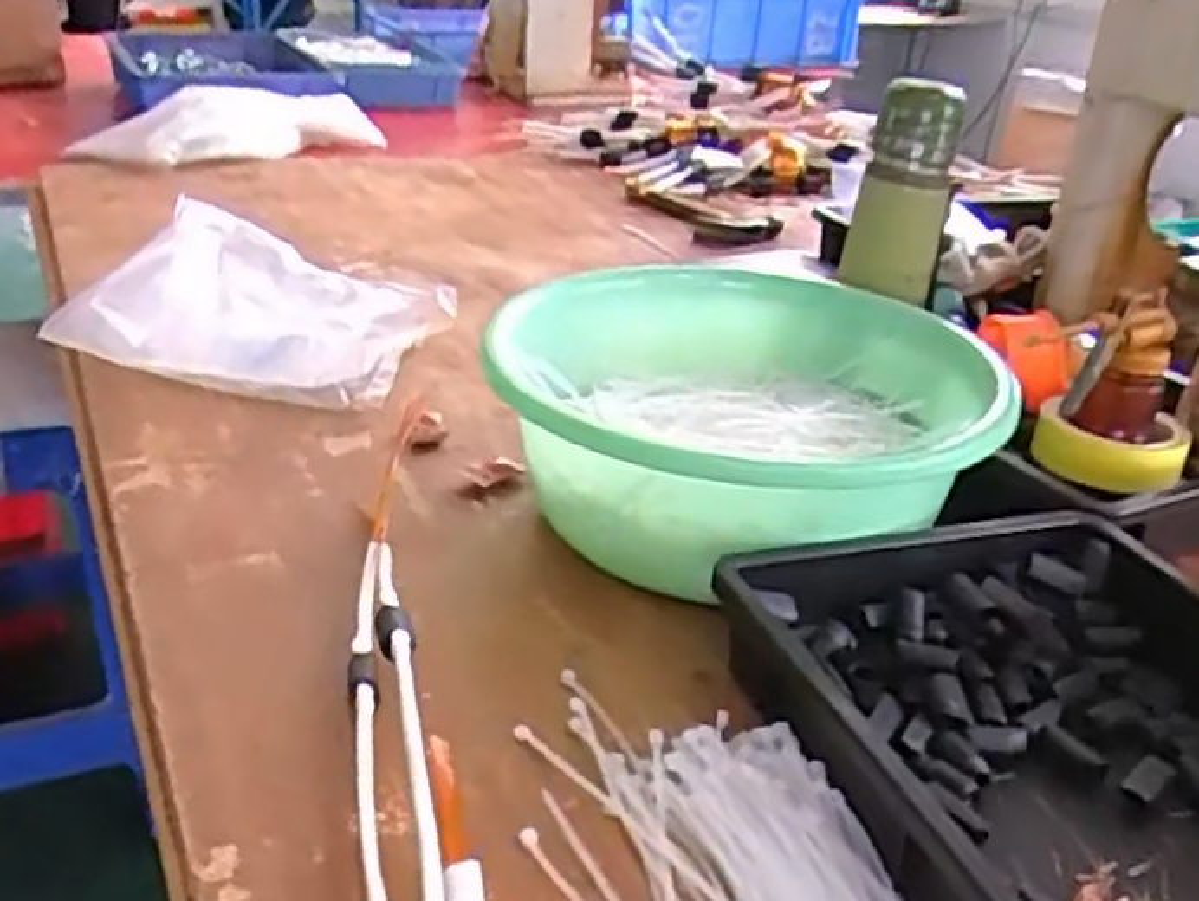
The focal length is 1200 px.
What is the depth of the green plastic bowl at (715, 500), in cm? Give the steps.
Endpoints: (490, 385), (1018, 388)
Real size ≈ 32.9 cm
Apparent size = √((1018 - 490)² + (388 - 385)²) = 528 px
Depth = focal length · real size / apparent size = 1200 · 32.9 / 528 = 74.8 cm
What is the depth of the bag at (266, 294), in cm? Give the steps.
Endpoints: (40, 336), (455, 294)
Real size ≈ 32.2 cm
Apparent size = √((455 - 40)² + (336 - 294)²) = 417 px
Depth = focal length · real size / apparent size = 1200 · 32.2 / 417 = 92.7 cm
